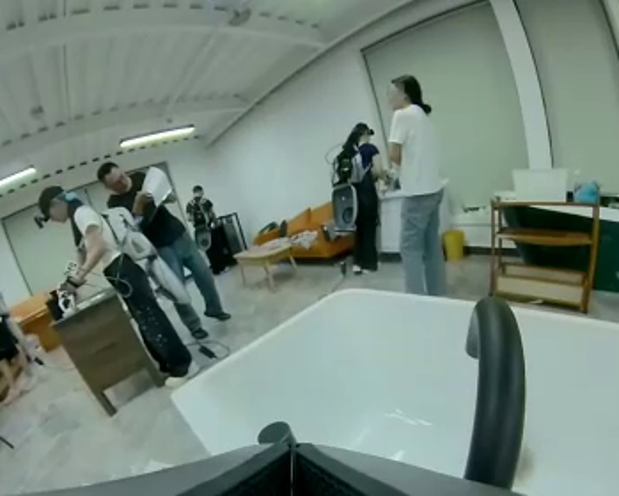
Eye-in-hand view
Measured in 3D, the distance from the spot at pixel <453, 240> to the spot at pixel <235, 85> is 354.0 centimetres.
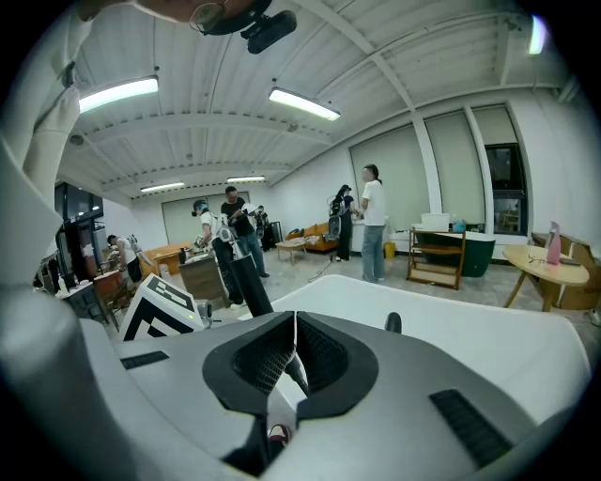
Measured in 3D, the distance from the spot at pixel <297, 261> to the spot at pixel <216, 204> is 368.2 centimetres.
